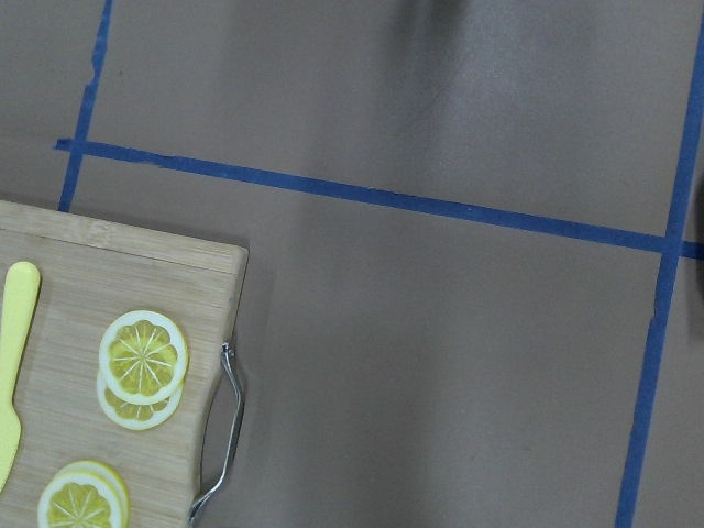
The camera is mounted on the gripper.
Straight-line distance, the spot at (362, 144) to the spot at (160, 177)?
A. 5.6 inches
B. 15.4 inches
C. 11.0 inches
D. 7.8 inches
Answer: A.
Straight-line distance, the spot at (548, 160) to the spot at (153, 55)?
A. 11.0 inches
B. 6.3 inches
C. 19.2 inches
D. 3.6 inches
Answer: A.
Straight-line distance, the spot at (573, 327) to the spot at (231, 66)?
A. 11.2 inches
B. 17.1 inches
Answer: A.
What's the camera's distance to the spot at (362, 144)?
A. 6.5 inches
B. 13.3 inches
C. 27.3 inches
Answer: B.
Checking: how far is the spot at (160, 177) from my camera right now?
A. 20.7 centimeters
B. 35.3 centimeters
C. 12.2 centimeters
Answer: B.
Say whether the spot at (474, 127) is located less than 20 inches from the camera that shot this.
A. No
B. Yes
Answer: B.
